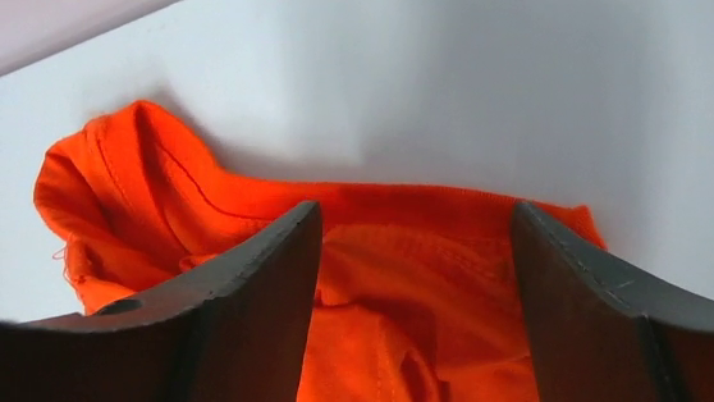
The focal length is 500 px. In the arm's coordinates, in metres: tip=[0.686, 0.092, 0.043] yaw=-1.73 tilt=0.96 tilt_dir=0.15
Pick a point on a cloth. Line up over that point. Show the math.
Cloth: at (384, 293)
Going straight down, the gripper lands at: (427, 233)
Error right in the image ≈ -0.014 m
Error up in the image ≈ -0.019 m
Image right, in the arm's axes = (cos(yaw), sin(yaw)) = (cos(-1.73), sin(-1.73)) = (-0.159, -0.987)
Image up, in the arm's axes = (-sin(yaw), cos(yaw)) = (0.987, -0.159)
Move = error right * image right + error up * image up = -0.014 * (-0.159, -0.987) + (-0.019) * (0.987, -0.159) = (-0.017, 0.017) m
Goal = tip + move = (0.686, 0.092) + (-0.017, 0.017) = (0.669, 0.109) m
Distance to move = sqrt((-0.017)^2 + 0.017^2) = 0.024 m
Lined up already (within 0.02 m)? 0.024 >= 0.02, so no
